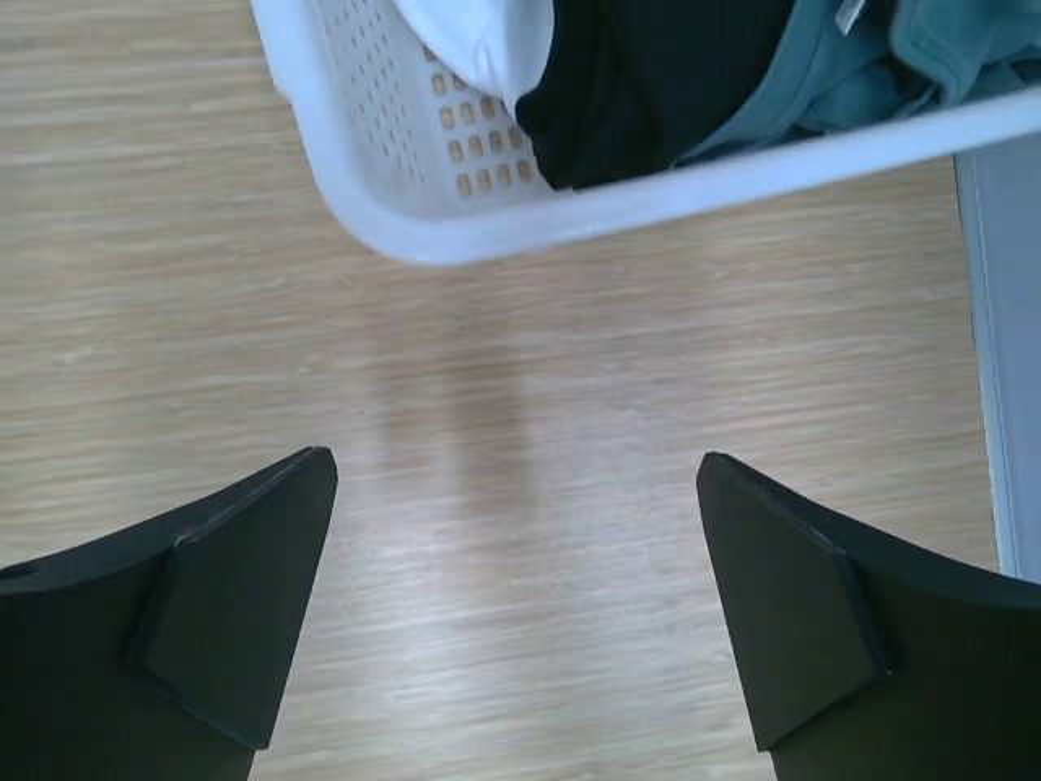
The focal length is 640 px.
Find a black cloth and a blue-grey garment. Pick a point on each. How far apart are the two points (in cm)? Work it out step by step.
Black cloth: at (644, 77), depth ≈ 20.9 cm
Blue-grey garment: at (913, 56), depth ≈ 21.0 cm
Gap in the image plane ≈ 9.0 cm
Depth gap = 21.0 - 20.9 = 0.1 cm
Distance = √(gap in the image plane² + depth gap²) = √(9.0² + 0.1²) = 9.0 cm
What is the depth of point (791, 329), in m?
0.31
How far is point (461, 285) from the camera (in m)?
0.30
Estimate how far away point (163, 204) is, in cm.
28.7
